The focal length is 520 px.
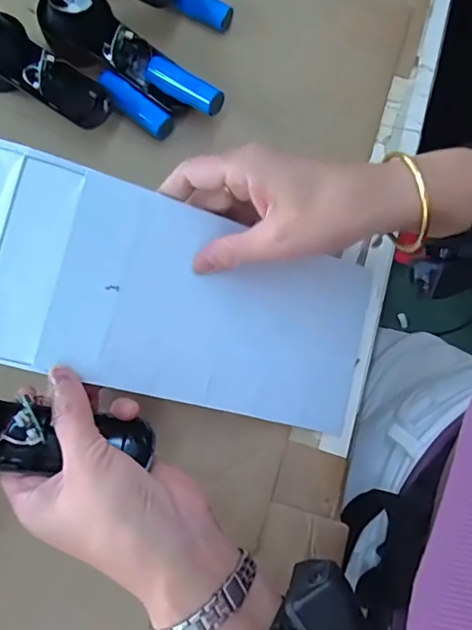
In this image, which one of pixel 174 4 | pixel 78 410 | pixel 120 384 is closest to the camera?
pixel 78 410

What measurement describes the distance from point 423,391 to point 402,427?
6.1 cm

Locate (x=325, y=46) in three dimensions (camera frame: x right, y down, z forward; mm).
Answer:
(84, -251, 473)

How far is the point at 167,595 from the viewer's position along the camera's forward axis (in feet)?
0.84

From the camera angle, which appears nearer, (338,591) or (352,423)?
(338,591)

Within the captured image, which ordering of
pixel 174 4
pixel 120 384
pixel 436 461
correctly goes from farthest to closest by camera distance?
pixel 174 4 → pixel 436 461 → pixel 120 384

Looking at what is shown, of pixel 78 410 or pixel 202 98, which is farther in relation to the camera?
pixel 202 98

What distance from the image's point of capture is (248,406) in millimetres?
359

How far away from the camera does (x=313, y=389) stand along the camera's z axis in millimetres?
380

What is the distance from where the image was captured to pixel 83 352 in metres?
0.33

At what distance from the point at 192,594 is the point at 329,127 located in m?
0.38

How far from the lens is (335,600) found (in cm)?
26.2

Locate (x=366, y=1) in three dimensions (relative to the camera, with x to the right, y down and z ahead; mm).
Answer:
(130, -311, 499)

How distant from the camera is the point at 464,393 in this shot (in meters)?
0.44

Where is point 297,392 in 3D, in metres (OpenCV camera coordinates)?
(0.045, 0.056, 0.374)

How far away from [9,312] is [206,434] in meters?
0.16

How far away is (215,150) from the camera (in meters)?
0.45

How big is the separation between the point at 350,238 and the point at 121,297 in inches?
5.88

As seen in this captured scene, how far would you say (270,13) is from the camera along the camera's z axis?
0.49m

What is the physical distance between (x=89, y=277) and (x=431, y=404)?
304mm

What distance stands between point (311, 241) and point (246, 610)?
205 millimetres

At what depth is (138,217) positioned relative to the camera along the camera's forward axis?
0.33 m
